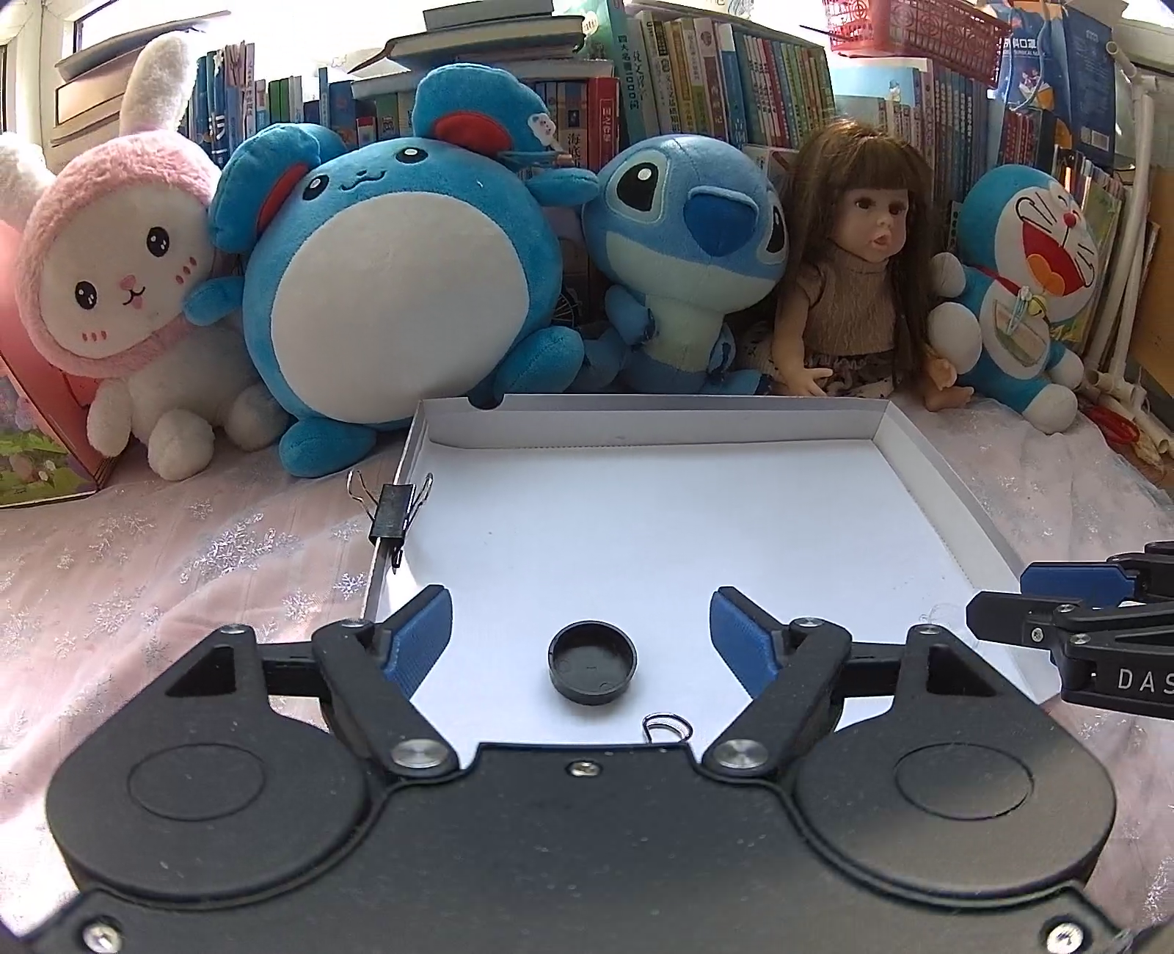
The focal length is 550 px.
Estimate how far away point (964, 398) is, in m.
0.383
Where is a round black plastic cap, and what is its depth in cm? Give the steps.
Pixel: (593, 663)
Endpoints: (547, 663), (636, 663)
Size in pixels = 636 − 547 = 89 px
Actual size ≈ 3.4 cm
Depth = focal length × actual size ÷ size in pixels = 550 × 3.4 ÷ 89 = 21.0 cm
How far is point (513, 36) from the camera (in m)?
0.308
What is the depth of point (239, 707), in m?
0.060
